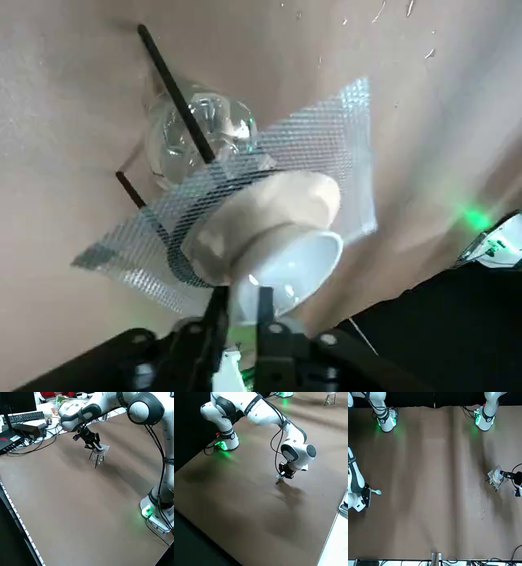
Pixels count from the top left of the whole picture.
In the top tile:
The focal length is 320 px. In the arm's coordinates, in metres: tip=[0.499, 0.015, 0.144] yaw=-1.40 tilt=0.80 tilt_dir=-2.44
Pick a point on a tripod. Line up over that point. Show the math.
Tripod: at (175, 91)
Where the gripper would land: (245, 303)
Gap right in the image ≈ 0.006 m (measured parallel to the ground, though from here the point appears left of the landing spot)
Gap up in the image ≈ 0.071 m
Image right, in the arm's axes = (cos(yaw), sin(yaw)) = (cos(-1.40), sin(-1.40)) = (0.170, -0.985)
Image up, in the arm's axes = (-sin(yaw), cos(yaw)) = (0.985, 0.170)
Move = gap right · image right + gap up · image up = 0.006 · (0.170, -0.985) + 0.071 · (0.985, 0.170) = (0.071, 0.006) m
Target = tip + move = (0.499, 0.015) + (0.071, 0.006) = (0.570, 0.021) m
Distance to move = √(0.071² + 0.006²) = 0.071 m
Lined up before the move (within 0.02 m)? 0.071 ≥ 0.02, so no
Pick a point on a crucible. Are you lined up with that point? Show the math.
Crucible: at (298, 257)
Where the gripper would land: (245, 303)
Gap right in the image ≈ 0.027 m
Gap up in the image ≈ 0.023 m
Image right, in the arm's axes = (cos(yaw), sin(yaw)) = (cos(-1.40), sin(-1.40)) = (0.170, -0.985)
Image up, in the arm's axes = (-sin(yaw), cos(yaw)) = (0.985, 0.170)
Move = gap right · image right + gap up · image up = 0.027 · (0.170, -0.985) + 0.023 · (0.985, 0.170) = (0.027, -0.023) m
Target = tip + move = (0.499, 0.015) + (0.027, -0.023) = (0.526, -0.008) m
Distance to move = √(0.027² + (-0.023)²) = 0.035 m
Lined up (within 0.02 m)? 0.035 ≥ 0.02, so no
